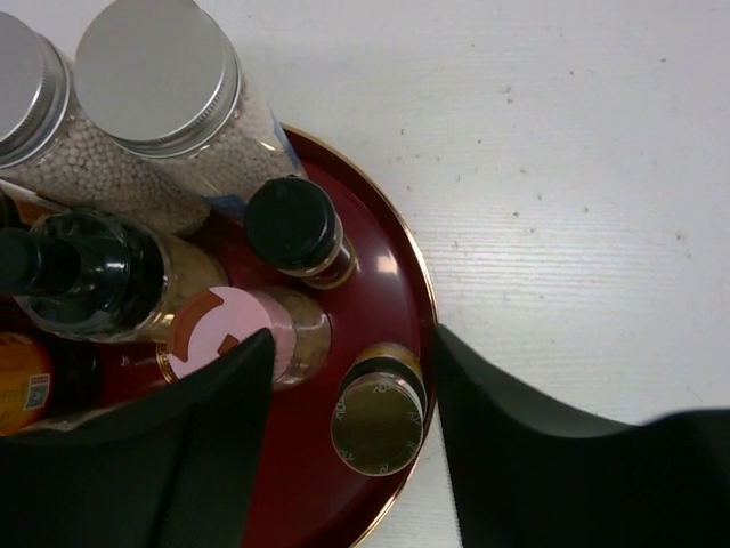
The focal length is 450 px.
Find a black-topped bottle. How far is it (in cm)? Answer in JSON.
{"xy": [95, 276], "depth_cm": 18.6}
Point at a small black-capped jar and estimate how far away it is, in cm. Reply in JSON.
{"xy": [292, 225], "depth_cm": 19.2}
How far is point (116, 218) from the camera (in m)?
0.200
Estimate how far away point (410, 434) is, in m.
0.140
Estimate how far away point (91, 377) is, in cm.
29.1
